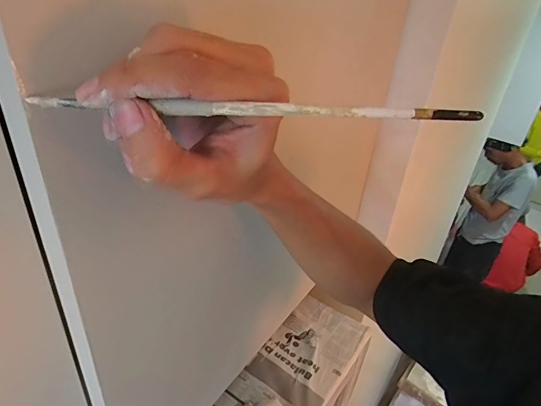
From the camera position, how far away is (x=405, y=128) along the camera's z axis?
1.803 ft

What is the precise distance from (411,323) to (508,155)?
2.507 meters

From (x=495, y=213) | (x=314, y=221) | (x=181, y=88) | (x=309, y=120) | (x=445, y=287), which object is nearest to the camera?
(x=181, y=88)

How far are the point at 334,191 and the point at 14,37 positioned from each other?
1.829ft

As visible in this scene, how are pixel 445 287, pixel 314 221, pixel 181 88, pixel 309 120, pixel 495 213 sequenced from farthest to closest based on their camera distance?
pixel 495 213 > pixel 309 120 > pixel 445 287 > pixel 314 221 > pixel 181 88

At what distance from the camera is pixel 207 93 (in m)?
0.153

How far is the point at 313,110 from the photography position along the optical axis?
16.5 centimetres

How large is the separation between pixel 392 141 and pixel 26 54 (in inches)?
20.17

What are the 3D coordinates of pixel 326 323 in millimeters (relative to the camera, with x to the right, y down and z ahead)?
(101, 217, 677)

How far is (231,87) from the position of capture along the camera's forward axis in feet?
0.518

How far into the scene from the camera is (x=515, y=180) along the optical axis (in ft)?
7.234

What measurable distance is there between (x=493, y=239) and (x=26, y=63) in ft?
8.920

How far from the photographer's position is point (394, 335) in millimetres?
366

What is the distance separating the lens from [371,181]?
634 mm

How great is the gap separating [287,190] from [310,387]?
421mm

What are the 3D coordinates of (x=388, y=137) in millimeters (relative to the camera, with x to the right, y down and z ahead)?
(179, -100, 572)

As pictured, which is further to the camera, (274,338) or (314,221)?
(274,338)

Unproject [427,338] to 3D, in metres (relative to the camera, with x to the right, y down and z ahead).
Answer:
(0.140, 0.121, 0.337)

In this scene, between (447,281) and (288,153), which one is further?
(288,153)

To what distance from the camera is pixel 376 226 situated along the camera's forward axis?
0.667 m

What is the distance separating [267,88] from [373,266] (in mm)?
255

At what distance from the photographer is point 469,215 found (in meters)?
2.608

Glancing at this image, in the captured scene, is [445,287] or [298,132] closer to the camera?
[445,287]
